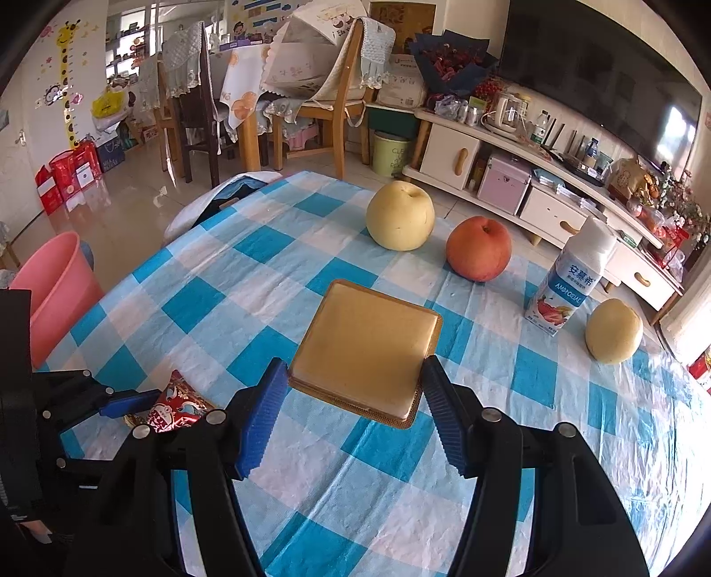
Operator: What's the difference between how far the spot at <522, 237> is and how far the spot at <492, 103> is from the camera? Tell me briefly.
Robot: Estimated 237mm.
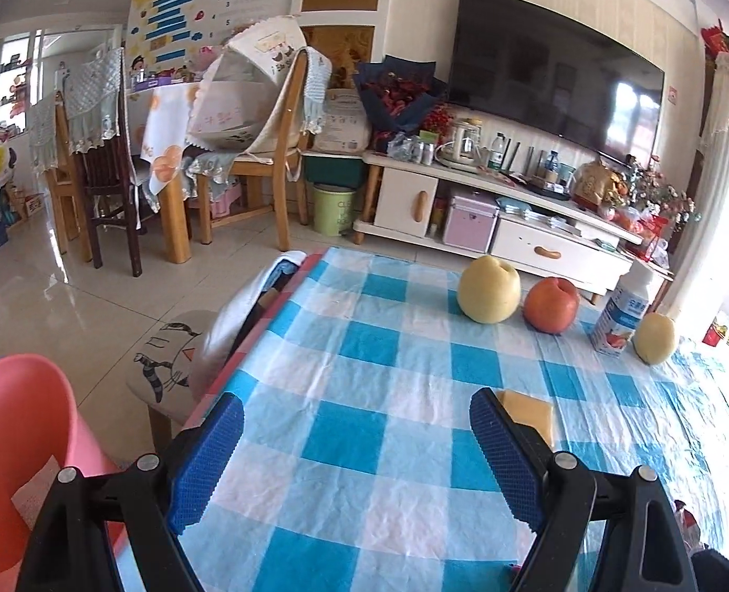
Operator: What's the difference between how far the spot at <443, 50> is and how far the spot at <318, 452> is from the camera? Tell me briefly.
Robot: Estimated 1004mm.
